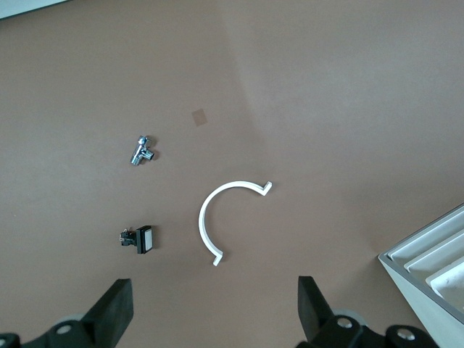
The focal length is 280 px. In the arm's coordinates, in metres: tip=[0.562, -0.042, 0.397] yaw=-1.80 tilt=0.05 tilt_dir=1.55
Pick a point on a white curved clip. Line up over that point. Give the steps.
White curved clip: at (263, 191)
Going straight down, the gripper lands at: (238, 188)
Offset right in the picture ≈ 0.048 m
Offset up in the picture ≈ -0.005 m
Picture right, in the arm's axes = (cos(yaw), sin(yaw)) = (cos(-1.80), sin(-1.80)) = (-0.227, -0.974)
Picture up, in the arm's axes = (-sin(yaw), cos(yaw)) = (0.974, -0.227)
Move = offset right × picture right + offset up × picture up = 0.048 × (-0.227, -0.974) + (-0.005) × (0.974, -0.227) = (-0.016, -0.046) m
Goal = tip + move = (0.562, -0.042) + (-0.016, -0.046) = (0.546, -0.088) m
Distance to move = √((-0.016)² + (-0.046)²) = 0.049 m
Lined up before moving (within 0.02 m)? 0.049 ≥ 0.02, so no
